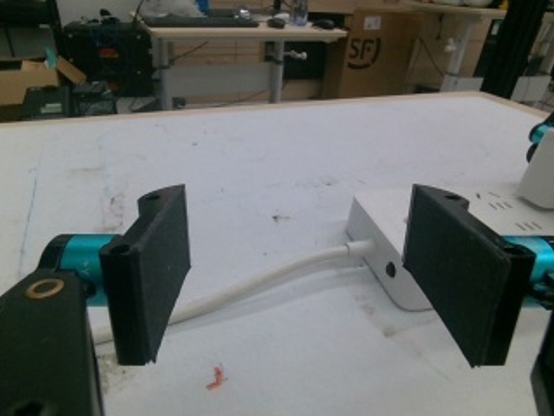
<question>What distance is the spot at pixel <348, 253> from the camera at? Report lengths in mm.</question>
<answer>I'd estimate 234 millimetres.</answer>
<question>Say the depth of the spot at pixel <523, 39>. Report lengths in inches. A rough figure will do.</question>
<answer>Approximately 51 inches.</answer>
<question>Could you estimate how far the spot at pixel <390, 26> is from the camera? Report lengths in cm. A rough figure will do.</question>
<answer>I'd estimate 255 centimetres.</answer>
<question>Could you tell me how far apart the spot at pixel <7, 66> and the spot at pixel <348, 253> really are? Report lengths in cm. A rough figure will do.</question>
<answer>My estimate is 264 centimetres.</answer>
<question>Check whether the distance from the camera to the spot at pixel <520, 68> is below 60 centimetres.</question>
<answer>nope</answer>
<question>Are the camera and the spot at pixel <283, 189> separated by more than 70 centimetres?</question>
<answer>nope</answer>
